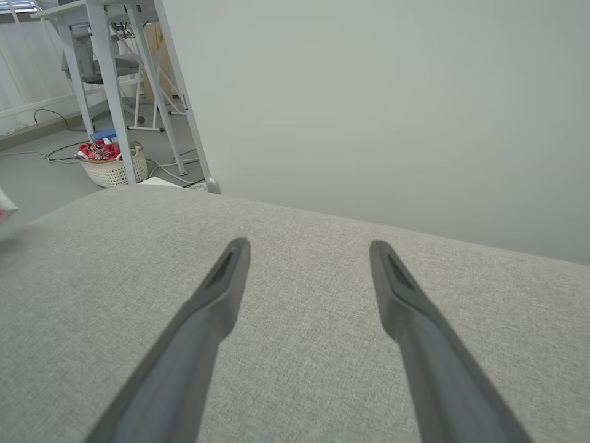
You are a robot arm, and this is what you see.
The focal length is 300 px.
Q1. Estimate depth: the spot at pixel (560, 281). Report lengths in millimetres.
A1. 255 millimeters.

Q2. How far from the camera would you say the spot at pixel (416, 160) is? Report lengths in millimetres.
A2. 499 millimeters.

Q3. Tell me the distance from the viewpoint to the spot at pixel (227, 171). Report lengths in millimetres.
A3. 772 millimeters.

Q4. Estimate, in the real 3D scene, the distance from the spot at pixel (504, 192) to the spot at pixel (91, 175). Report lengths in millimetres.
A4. 1643 millimeters.

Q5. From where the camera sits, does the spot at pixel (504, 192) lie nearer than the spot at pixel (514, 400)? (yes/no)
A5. No.

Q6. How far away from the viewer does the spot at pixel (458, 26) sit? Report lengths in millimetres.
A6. 376 millimeters.

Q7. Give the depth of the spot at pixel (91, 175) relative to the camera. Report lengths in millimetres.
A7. 1441 millimeters.

